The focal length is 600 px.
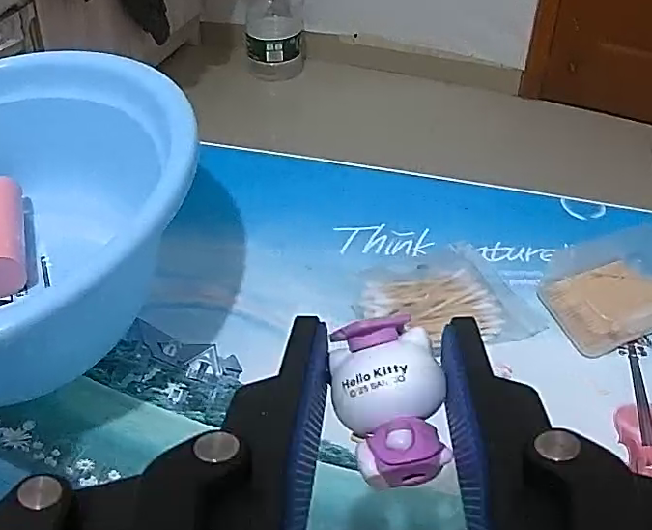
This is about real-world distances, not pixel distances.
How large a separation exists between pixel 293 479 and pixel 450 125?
4.853ft

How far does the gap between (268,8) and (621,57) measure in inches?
38.90

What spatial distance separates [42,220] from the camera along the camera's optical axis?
0.374 metres

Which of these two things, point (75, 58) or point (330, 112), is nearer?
point (75, 58)

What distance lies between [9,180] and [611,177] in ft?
4.448

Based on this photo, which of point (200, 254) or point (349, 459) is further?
point (200, 254)

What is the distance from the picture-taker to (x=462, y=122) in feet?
4.894

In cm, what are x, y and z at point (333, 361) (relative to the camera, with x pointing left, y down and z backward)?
(-0.1, 2.1, -12.7)

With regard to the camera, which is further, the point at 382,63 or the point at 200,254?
the point at 382,63

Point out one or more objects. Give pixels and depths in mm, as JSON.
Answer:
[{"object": "Hello Kitty toy", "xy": [384, 400], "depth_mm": 119}]

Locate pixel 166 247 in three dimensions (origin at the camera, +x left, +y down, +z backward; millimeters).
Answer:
(101, -9, -367)

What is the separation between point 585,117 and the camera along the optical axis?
1.526 meters

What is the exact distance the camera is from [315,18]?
1635 millimetres

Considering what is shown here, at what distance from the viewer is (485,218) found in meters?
0.393

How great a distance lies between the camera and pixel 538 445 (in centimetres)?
8.1

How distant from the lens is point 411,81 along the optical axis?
1.627 metres

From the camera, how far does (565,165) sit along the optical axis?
1.363 m

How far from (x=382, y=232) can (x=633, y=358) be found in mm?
176
